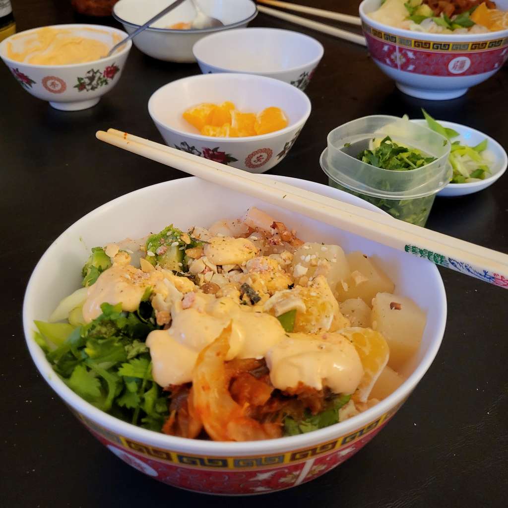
- To pick up the plastic container with chopped herbs at 388,164, how wide is it across?
1: 12.6 cm
2: 31.1 cm
3: 8.0 cm
4: 19.8 cm
- 3
- How wide should I open the fingers to get around the wooden chopstick at 314,25?
- 0.9 cm
